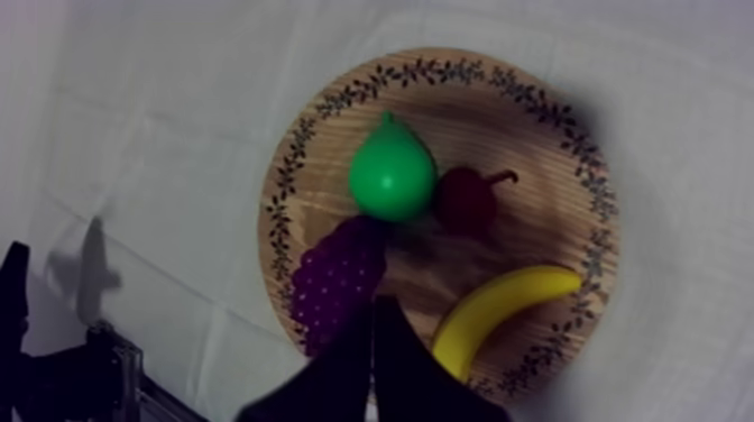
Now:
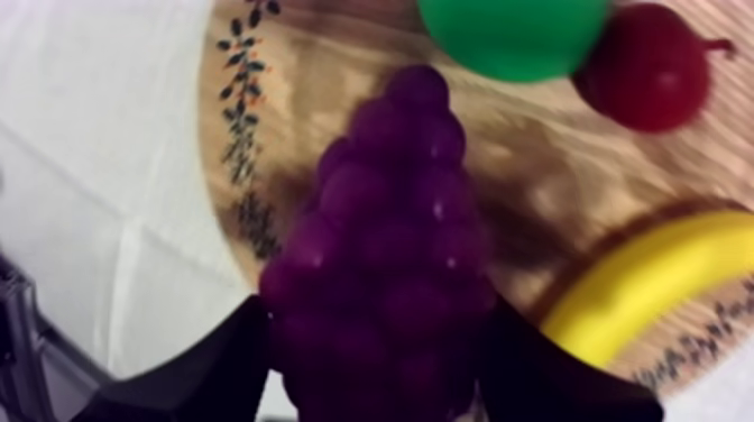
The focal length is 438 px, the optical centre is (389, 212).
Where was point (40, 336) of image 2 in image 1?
[141, 391]
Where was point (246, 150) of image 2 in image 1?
[283, 262]
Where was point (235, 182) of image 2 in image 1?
[278, 279]
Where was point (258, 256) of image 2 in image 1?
[292, 318]
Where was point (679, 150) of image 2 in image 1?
[502, 238]
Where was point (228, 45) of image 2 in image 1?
[271, 209]
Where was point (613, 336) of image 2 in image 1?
[463, 338]
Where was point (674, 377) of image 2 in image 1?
[536, 373]
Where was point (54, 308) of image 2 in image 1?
[155, 369]
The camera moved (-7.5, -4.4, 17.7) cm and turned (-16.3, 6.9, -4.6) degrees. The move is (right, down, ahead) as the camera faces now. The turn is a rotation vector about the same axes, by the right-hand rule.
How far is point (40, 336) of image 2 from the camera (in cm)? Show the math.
In image 1: (141, 391)
Lens distortion: too large to triangulate
Estimated depth: about 29.8 cm
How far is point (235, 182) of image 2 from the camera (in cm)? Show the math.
In image 1: (278, 279)
Lens distortion: too large to triangulate
Estimated depth: about 19.5 cm
